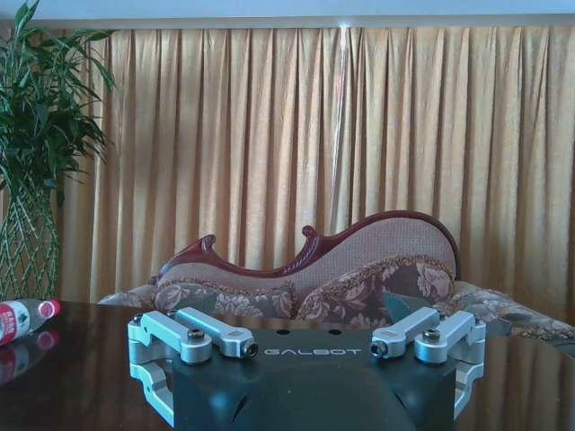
1. How much farther away does pixel (158,146) sit than pixel (535,326), in cm? Reply in plain English.
How much farther pixel (158,146) is than pixel (535,326) from the camera: 152 centimetres.
2. Which one is more distant from the lens: pixel (549,112) or pixel (265,290)? Reply in plain English.
Of pixel (549,112) and pixel (265,290), the more distant from the viewpoint is pixel (549,112).
3. Is pixel (234,140) in excess of 400 centimetres from the lens? Answer yes or no.
No
4. Depth to pixel (324,14), please. Give it in cm. Reply in plain English.
Pixel (324,14) lies at roughly 219 centimetres from the camera.
